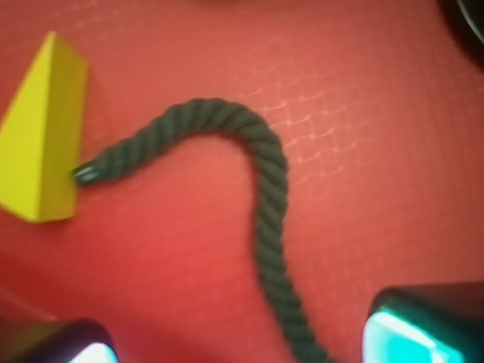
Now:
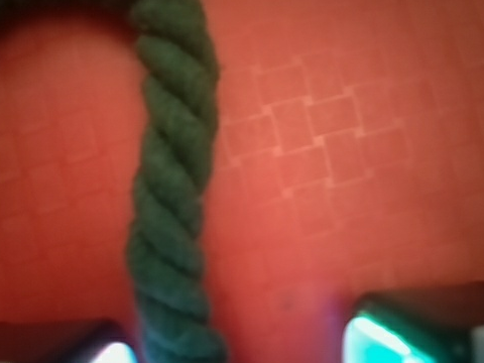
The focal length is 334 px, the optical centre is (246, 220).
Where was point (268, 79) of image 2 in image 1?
[308, 162]
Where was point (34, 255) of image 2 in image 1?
[204, 252]
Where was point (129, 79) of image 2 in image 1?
[243, 165]
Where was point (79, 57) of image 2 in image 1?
[217, 154]
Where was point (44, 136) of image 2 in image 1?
[203, 194]
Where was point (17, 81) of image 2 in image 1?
[186, 166]
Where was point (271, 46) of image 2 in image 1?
[309, 146]
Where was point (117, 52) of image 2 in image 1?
[236, 152]
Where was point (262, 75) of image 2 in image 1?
[306, 160]
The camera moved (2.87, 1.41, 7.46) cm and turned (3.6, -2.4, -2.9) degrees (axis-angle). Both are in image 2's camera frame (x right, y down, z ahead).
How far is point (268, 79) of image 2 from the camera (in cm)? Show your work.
In image 1: (308, 162)
Lens distortion: small
Without the rotation = (308, 162) rotated by (-3.6, 2.4, 2.9) degrees = (324, 187)
Parallax in y = 187 - 79 = 108 px
Pixels from centre = 187 - 220 = -33 px
Depth = (focal length × move down - pixels from centre × move ahead) / parallax = (334 × 1.41 - (-33) × 7.46) / 108 = (470.94 - (-246.18)) / 108 = 717.12 / 108 = 6.6 cm
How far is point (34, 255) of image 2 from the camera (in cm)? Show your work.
In image 1: (204, 252)
Lens distortion: too large to triangulate
Depth by eye ≈ 6.3 cm
